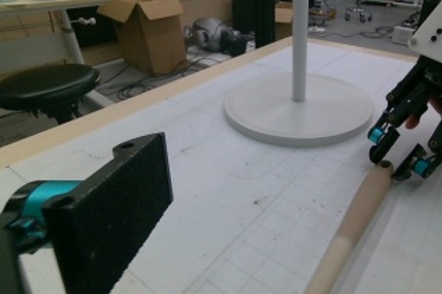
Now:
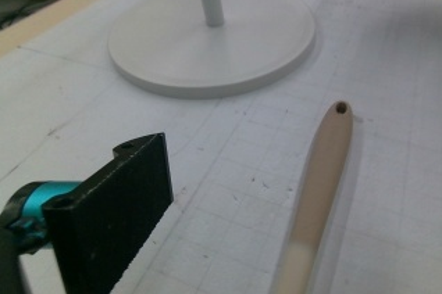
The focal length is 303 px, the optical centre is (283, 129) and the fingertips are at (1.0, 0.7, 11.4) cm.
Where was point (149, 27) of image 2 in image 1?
[252, 96]
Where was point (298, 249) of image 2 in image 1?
[341, 240]
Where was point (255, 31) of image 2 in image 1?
[327, 107]
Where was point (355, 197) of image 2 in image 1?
[388, 225]
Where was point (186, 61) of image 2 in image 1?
[275, 120]
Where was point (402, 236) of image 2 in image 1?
[422, 257]
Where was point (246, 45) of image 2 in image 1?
[319, 115]
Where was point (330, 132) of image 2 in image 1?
[374, 177]
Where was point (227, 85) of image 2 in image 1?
[302, 138]
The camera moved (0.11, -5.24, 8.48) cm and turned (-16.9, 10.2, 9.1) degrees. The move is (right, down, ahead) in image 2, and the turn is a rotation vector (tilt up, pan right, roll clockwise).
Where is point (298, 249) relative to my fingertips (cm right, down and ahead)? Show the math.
Same point in image 1: (341, 240)
Lens distortion: small
Corrected for the turn = (341, 240) rotated by (16.9, -10.2, -9.1) degrees = (293, 139)
Shift in y = 139 − 249 = -110 px
Pixels from centre = 139 − 129 = 10 px
Depth = (focal length × move down − pixels from centre × move ahead) / shift = (303 × (-5.24) − 10 × 8.48) / (-110) = (-1587.72 − 84.8) / (-110) = -1672.52 / (-110) = 15.2 cm
Right of the camera = (x − centre x) × depth / focal length = (298 − 283) × 15.2 / 303 = 0.8 cm
Down from the camera = (y − centre y) × depth / focal length = (249 − 129) × 15.2 / 303 = 6.0 cm
Offset = (right, down, depth) − fingertips = (0.8, 6.0, 15.2) − (1.0, 0.7, 11.4) = (-0.2, 5.3, 3.8) cm
Would closing now pinch that exact spot? no
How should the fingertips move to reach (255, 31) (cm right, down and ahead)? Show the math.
Same point in image 1: (327, 107)
Lens distortion: small, but the point shifts too little to triangulate reliably
Estimated depth ≈ 30.2 cm
Right of the camera = (x − centre x) × depth / focal length = (255 − 283) × 30.2 / 303 = -2.8 cm
Down from the camera = (y − centre y) × depth / focal length = (31 − 129) × 30.2 / 303 = -9.8 cm
Offset = (right, down, depth) − fingertips = (-2.8, -9.8, 30.2) − (1.0, 0.7, 11.4) = (-3.8, -10.5, 18.8) cm
Would closing now pinch that exact spot? no
